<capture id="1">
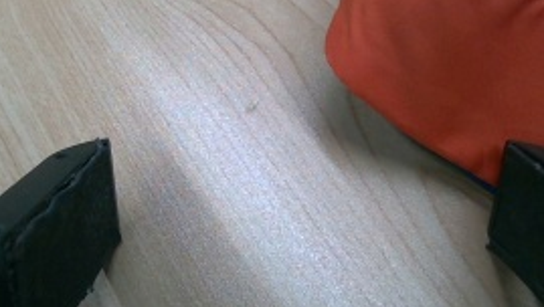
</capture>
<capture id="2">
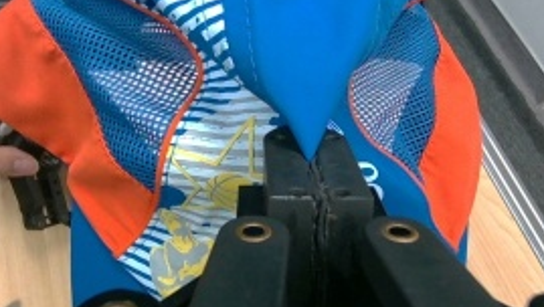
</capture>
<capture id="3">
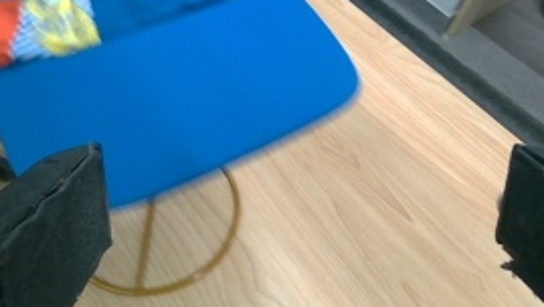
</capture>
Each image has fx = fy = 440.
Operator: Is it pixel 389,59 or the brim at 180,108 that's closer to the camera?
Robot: brim at 180,108
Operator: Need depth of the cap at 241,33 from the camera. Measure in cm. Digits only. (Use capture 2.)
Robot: 11.1
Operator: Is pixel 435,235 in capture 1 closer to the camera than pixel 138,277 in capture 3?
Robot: Yes
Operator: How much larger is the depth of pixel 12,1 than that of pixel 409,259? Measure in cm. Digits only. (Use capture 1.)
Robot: 3.3
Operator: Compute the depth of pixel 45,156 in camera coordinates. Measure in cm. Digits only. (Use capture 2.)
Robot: 36.6
